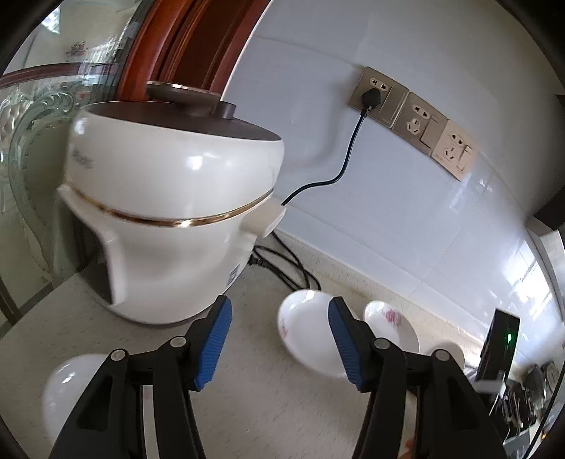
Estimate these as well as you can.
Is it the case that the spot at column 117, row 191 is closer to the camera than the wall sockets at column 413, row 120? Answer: yes
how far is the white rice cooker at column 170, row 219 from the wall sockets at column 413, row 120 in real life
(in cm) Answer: 38.0 cm
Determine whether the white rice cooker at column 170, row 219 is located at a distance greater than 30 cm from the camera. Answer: no
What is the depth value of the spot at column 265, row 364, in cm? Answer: 23.5 cm
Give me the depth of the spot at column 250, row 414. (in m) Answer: 0.174 m
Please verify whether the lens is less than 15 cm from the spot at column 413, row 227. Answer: no
